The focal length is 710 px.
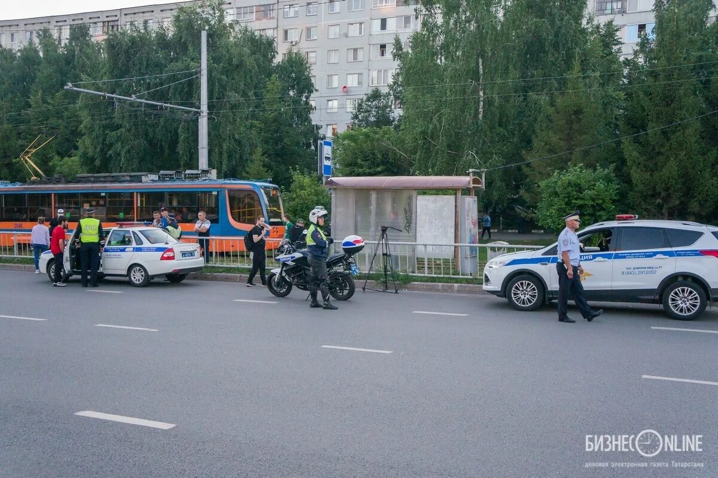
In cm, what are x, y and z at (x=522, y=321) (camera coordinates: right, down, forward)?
(271, 137, 1182)

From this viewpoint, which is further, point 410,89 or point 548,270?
point 410,89

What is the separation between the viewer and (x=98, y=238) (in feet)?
55.7

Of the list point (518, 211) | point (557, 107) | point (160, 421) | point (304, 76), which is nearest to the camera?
point (160, 421)

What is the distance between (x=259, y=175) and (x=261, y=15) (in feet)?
117

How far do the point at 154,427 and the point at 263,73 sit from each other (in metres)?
54.5

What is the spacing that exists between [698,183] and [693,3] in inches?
780

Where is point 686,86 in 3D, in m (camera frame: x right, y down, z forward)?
(13.41, -6.23, 29.06)

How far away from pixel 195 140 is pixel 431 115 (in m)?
13.0

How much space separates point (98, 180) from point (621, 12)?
46127mm

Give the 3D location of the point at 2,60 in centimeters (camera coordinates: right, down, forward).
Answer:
(-3399, -1704, 6775)

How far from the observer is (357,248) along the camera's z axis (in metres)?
14.6

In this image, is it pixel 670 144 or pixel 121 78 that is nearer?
pixel 670 144

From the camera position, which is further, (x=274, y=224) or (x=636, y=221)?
(x=274, y=224)

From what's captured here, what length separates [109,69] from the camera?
1563 inches

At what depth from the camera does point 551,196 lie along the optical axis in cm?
2805

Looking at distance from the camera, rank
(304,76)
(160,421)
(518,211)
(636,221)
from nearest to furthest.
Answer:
(160,421) → (636,221) → (518,211) → (304,76)

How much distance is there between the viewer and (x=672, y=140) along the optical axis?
95.0 feet

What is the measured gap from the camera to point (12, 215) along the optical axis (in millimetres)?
30859

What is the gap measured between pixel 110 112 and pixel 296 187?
12146 mm

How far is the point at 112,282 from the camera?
18.7 metres

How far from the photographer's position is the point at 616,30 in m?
47.0

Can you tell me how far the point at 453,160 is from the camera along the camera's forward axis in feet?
126
